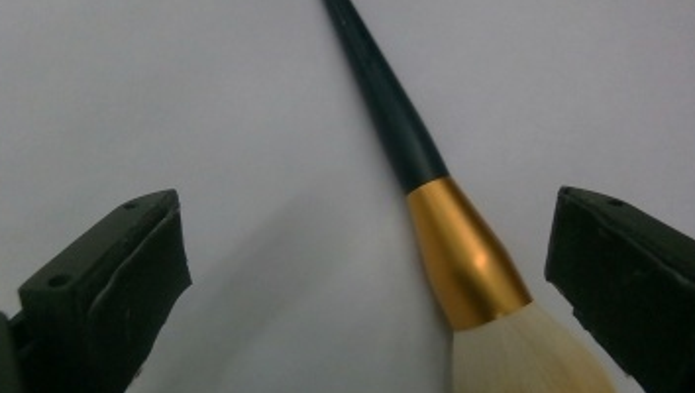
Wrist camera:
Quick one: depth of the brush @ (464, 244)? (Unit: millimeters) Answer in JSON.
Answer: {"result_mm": 135}
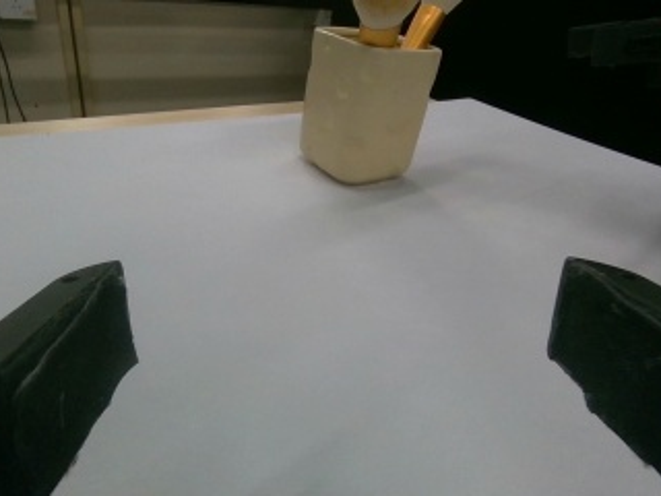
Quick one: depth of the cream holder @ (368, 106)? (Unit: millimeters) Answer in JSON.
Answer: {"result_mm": 334}
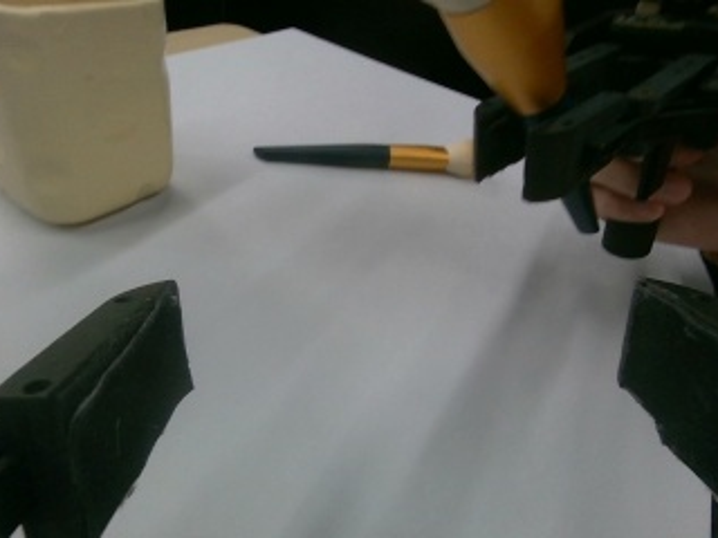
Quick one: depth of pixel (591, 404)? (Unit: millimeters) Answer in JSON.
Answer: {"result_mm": 232}
